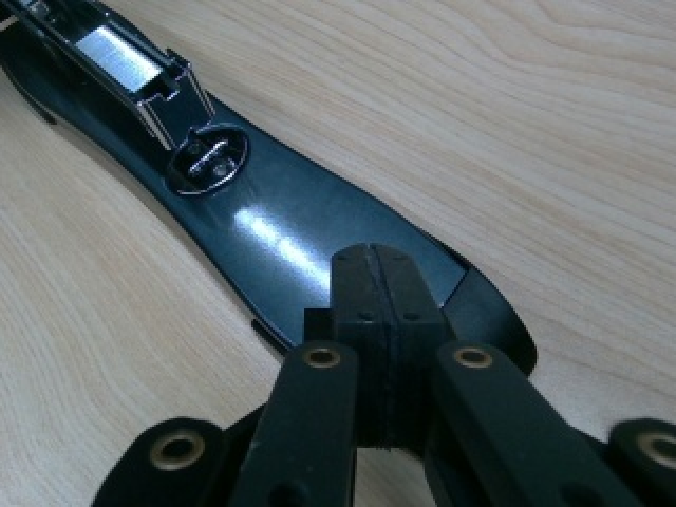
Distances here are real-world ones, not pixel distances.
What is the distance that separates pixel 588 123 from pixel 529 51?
1.48 inches

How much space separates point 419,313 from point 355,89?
119 mm

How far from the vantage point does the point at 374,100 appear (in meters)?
0.166

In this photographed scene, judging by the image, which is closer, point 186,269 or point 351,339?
point 351,339

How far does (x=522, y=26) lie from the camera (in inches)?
6.81

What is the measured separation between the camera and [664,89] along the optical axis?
15.1 centimetres

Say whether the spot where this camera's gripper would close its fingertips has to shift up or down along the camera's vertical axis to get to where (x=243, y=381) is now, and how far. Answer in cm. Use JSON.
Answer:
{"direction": "down", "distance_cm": 2.9}

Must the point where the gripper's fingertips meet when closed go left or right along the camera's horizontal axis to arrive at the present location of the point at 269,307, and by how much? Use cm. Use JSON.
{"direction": "left", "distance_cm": 2.5}

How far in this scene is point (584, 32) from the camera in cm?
16.8

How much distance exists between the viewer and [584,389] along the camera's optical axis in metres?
0.113

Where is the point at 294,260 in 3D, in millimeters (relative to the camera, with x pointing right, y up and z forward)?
(-12, -2, 127)

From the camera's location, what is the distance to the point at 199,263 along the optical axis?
0.144 meters

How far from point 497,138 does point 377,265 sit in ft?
0.273

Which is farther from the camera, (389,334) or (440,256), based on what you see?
(440,256)

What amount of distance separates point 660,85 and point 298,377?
0.160 m

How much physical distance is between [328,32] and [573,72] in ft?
0.308

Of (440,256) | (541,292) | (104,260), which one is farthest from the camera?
(104,260)

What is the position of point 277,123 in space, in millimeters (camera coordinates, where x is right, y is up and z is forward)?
(-22, 48, 168)

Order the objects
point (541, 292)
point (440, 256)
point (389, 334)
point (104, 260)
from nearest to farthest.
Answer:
point (389, 334)
point (440, 256)
point (541, 292)
point (104, 260)

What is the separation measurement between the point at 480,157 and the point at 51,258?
0.147m

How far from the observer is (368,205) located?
120 millimetres

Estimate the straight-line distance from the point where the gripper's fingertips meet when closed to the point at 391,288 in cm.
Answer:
3.1

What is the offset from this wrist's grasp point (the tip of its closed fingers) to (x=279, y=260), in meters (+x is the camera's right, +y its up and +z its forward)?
(-0.023, 0.004, 0.016)

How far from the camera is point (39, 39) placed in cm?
15.5

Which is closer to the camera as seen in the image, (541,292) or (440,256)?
(440,256)

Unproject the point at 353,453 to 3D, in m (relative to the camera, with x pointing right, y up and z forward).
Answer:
(0.002, -0.024, 0.056)

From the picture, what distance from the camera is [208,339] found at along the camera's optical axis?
13.2 centimetres
